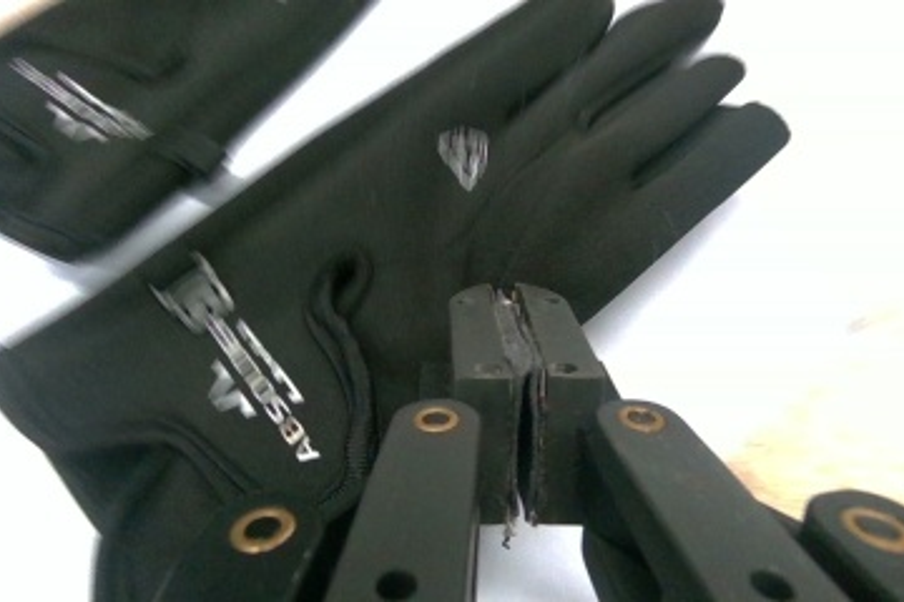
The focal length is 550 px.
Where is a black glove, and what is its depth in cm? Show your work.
Location: (541, 161)
Edges: (75, 494), (730, 59)
Span in the image = √((730 − 75)² + (494 − 59)²) = 786 px
True span ≈ 20.7 cm
Depth = focal length × true span ÷ span in the image = 550 × 20.7 ÷ 786 = 14.5 cm
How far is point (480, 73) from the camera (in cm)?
16.2
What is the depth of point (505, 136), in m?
0.165
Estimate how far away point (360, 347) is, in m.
0.135
